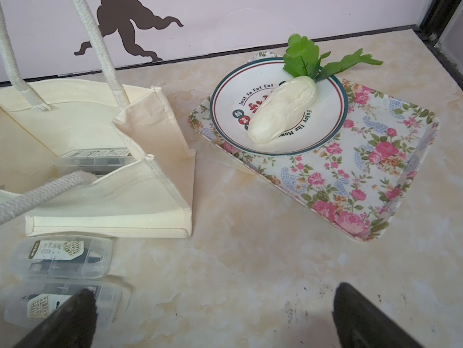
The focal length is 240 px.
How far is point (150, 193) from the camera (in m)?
0.244
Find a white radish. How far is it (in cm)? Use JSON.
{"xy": [280, 111], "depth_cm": 32.5}
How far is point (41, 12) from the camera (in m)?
0.487
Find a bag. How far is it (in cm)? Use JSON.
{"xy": [24, 123], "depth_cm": 31.0}
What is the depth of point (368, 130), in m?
0.346
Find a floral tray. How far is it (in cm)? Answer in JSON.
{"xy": [350, 180], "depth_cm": 31.0}
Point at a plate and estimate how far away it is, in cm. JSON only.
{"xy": [241, 92], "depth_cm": 41.4}
